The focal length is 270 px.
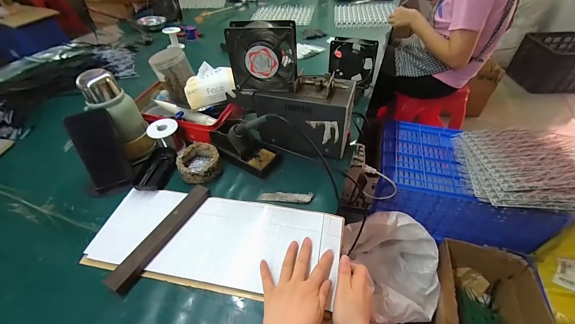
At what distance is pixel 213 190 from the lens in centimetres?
53.6

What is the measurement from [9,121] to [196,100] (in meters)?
0.48

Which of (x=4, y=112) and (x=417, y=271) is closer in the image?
(x=4, y=112)

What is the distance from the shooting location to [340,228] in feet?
1.53

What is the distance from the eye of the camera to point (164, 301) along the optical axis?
0.40 metres

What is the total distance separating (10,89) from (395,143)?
1213 mm

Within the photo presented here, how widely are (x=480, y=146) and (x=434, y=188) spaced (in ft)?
0.75

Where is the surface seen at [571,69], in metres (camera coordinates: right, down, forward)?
(1.834, -0.594, 1.751)

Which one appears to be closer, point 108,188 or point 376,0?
point 108,188

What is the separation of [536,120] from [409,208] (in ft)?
4.35

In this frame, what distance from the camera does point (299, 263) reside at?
40.2cm

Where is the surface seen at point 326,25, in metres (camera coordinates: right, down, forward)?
(0.228, -0.803, 1.601)

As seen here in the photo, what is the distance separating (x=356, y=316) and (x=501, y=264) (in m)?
0.82

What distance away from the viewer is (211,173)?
1.775ft

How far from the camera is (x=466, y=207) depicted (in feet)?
2.97

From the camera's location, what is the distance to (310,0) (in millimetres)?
1573

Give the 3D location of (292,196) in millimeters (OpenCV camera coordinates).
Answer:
(10, 65, 513)

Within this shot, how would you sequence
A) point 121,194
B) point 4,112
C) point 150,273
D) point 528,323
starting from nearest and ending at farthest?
point 150,273 → point 121,194 → point 4,112 → point 528,323

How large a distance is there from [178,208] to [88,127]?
23.5cm

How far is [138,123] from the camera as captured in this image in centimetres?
58.6

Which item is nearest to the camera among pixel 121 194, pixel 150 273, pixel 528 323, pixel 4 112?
pixel 150 273

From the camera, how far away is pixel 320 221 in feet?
1.55

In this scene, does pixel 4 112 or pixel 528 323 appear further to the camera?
pixel 528 323
